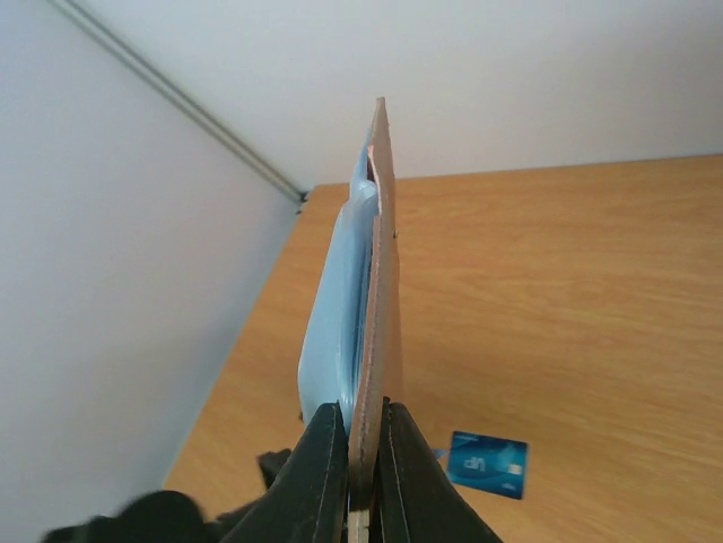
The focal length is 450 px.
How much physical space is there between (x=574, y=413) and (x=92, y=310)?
727 mm

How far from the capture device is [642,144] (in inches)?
19.36

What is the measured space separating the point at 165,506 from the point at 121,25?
718mm

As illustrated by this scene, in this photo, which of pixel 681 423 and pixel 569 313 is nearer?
pixel 681 423

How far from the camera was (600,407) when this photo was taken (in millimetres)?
417

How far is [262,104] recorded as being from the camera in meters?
0.736

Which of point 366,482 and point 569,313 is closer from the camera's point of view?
point 366,482

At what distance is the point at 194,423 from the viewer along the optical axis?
805 mm

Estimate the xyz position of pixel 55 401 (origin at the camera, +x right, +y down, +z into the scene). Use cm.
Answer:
(-49.0, 21.5, 71.1)

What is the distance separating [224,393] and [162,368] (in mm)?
135

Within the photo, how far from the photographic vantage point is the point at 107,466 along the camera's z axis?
0.775 meters

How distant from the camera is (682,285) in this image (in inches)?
16.63

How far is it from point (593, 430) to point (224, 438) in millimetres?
563

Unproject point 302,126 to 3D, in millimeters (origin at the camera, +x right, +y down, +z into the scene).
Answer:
(-95, -240, 752)

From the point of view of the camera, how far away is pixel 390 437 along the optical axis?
0.075 meters

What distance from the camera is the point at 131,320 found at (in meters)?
0.781

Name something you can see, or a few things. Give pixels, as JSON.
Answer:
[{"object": "card holder", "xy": [367, 294]}]
